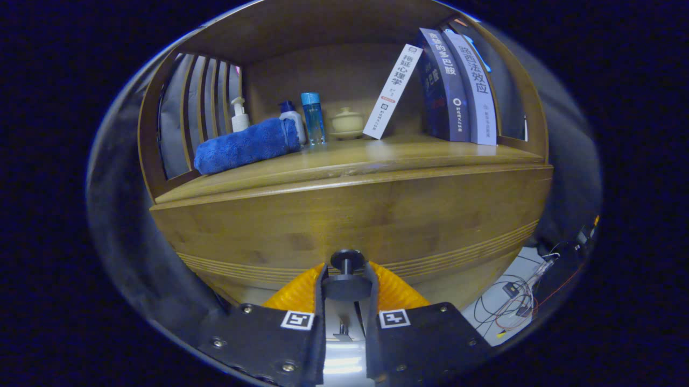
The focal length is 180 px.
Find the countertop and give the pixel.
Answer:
[371,153]

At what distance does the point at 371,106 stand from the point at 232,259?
0.474 meters

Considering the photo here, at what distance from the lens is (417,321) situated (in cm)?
5.3

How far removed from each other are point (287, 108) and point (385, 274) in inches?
17.28

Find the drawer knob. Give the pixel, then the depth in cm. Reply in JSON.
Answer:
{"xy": [346, 262], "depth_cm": 13.0}

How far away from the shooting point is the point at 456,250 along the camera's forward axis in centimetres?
13.9

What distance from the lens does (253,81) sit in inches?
13.41

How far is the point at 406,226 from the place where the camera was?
0.409ft

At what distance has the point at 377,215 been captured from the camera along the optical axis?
12.0cm

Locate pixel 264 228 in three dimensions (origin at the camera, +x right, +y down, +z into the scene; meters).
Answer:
(-0.066, 0.025, 0.125)

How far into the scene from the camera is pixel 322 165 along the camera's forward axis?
12.3 cm

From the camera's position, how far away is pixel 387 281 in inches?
4.06

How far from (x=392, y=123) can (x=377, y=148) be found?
29.9 centimetres

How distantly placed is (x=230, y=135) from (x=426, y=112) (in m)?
0.396

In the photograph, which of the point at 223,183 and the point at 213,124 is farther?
the point at 213,124

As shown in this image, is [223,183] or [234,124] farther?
[234,124]

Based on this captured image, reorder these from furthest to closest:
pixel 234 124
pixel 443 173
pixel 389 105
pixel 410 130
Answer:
1. pixel 410 130
2. pixel 234 124
3. pixel 389 105
4. pixel 443 173

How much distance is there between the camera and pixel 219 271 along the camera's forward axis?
0.154m

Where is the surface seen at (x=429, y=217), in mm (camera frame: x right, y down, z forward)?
(60, 15, 122)
